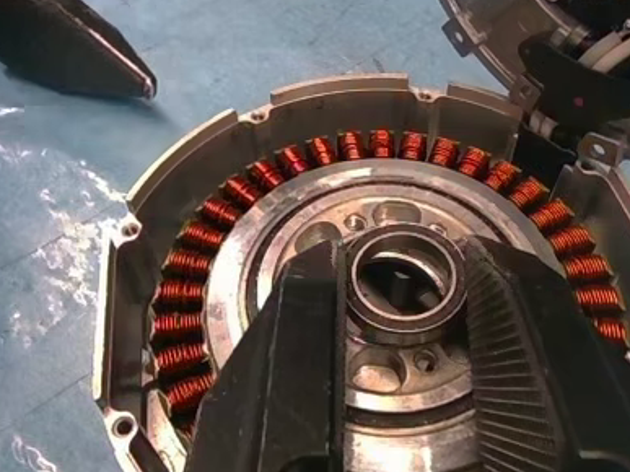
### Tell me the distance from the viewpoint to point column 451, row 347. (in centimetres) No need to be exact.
about 10 centimetres

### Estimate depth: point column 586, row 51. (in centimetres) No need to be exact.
about 11 centimetres

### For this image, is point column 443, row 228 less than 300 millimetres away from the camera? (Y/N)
Y

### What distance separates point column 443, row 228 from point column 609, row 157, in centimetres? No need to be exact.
about 3 centimetres

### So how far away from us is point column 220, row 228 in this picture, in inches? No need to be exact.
about 5 inches

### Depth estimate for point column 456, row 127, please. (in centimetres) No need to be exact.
about 13 centimetres

